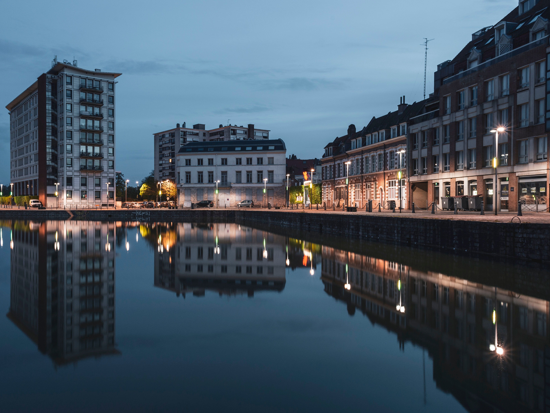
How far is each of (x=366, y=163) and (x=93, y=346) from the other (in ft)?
180

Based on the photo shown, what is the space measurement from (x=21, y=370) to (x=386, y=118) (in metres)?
56.3

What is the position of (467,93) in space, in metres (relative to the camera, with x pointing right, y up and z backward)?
(16.51, 9.66, -40.14)

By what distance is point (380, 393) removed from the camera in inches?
256

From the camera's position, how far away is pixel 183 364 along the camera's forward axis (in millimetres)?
7537

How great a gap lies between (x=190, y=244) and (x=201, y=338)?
68.0 ft

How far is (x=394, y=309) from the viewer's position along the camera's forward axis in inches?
458

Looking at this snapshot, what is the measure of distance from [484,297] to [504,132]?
89.2 ft

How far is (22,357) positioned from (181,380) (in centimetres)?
308

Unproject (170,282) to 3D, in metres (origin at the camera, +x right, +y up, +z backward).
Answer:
(-3.59, -2.60, -15.76)

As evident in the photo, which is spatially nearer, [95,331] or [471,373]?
[471,373]

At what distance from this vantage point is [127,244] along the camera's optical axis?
2819cm

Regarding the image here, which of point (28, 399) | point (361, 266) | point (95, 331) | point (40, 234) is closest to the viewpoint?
point (28, 399)

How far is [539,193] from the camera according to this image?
32.6 meters

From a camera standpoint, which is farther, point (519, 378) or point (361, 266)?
point (361, 266)

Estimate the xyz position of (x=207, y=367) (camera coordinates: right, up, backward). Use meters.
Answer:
(-1.08, -2.58, -7.41)

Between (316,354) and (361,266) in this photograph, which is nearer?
(316,354)

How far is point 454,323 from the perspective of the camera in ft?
33.4

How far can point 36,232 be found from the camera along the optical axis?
36.2m

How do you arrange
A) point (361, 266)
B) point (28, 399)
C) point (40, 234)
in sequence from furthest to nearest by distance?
point (40, 234), point (361, 266), point (28, 399)

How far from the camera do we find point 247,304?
12.5 m

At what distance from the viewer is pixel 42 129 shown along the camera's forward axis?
254ft

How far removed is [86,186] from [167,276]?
65210 millimetres
